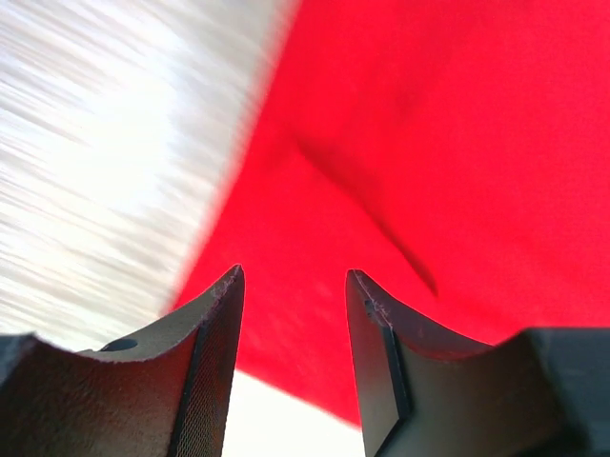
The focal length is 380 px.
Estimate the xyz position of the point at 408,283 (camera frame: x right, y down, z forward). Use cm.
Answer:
(5.9, 3.0, 21.4)

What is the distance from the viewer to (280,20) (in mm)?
160

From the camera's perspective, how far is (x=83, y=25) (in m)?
0.161

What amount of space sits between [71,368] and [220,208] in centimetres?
15.9

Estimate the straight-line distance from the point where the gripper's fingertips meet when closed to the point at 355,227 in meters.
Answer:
0.062

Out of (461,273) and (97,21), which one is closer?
(97,21)

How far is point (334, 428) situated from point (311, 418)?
0.78 inches

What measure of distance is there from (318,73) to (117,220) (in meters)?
0.129

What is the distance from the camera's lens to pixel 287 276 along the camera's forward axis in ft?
0.696

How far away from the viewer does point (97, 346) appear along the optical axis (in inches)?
9.36

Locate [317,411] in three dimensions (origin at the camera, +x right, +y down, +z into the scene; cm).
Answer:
(0.8, 12.7, 26.1)

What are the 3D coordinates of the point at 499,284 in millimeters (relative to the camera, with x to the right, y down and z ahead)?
(112, 31, 214)

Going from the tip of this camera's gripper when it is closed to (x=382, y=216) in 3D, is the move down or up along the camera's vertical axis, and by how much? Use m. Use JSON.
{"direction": "up", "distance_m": 0.026}

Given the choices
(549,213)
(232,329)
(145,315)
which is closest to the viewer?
(232,329)

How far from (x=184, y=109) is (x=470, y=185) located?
0.478 feet

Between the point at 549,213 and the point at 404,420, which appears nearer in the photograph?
the point at 404,420

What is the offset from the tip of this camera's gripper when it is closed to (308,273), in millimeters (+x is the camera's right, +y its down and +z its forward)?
(5, 6, 62)

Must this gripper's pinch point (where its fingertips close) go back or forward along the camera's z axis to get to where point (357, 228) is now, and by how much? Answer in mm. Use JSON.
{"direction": "forward", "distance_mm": 51}

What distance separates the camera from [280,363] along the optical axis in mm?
240

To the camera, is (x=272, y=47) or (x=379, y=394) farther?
(x=272, y=47)

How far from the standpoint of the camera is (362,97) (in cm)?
17.3

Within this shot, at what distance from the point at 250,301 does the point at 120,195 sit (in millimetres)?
91

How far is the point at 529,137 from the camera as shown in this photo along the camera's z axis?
18.0 centimetres

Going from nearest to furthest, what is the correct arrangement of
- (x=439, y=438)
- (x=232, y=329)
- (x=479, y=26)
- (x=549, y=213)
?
(x=439, y=438) < (x=232, y=329) < (x=479, y=26) < (x=549, y=213)

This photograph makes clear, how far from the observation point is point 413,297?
219mm

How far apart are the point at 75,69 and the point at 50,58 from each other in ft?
0.038

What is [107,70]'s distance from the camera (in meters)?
0.169
